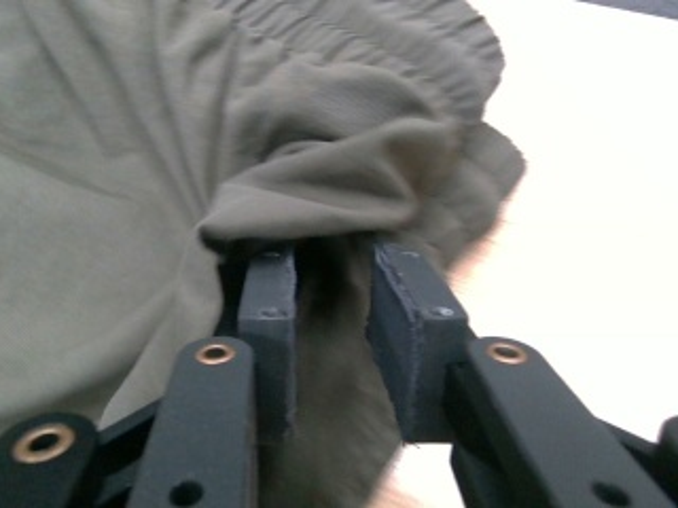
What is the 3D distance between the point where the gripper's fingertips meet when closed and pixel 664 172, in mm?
135

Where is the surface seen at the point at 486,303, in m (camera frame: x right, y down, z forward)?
(0.046, 0.016, 0.151)

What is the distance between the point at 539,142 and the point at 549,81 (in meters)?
0.032

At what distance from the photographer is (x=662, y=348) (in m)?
0.146

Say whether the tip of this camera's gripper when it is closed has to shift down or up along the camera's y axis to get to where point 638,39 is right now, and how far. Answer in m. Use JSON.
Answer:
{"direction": "up", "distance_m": 0.095}

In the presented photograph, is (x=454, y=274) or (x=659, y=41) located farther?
(x=659, y=41)

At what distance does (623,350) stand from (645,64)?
0.122 metres

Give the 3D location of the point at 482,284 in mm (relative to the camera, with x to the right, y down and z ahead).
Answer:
(46, 10, 154)

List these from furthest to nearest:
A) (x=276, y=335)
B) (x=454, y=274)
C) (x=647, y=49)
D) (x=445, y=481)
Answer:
(x=647, y=49), (x=454, y=274), (x=445, y=481), (x=276, y=335)

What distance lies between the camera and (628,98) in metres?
0.188

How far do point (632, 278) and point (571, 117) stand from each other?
6.7cm

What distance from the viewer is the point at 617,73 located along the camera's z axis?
7.62 inches

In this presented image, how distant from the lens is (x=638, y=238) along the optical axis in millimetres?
161

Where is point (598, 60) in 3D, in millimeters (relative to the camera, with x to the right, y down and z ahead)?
(105, -79, 197)

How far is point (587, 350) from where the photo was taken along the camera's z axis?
145 mm

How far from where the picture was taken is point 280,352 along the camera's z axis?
74 mm

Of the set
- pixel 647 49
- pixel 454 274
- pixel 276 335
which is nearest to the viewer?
pixel 276 335

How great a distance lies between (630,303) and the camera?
152 mm

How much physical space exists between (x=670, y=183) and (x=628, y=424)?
87 mm

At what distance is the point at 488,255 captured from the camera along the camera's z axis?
158 mm

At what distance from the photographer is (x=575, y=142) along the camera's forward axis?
0.586 feet

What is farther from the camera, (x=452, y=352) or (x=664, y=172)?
(x=664, y=172)

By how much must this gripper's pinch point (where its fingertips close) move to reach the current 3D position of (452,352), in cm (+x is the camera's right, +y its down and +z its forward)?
(2.0, 1.0, -3.6)

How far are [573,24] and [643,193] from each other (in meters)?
0.086

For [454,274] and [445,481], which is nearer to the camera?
[445,481]

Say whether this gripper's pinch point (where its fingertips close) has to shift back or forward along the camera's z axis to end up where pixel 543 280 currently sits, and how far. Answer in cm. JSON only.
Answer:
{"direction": "forward", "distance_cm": 4.2}

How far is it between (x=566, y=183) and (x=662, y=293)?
1.81 inches
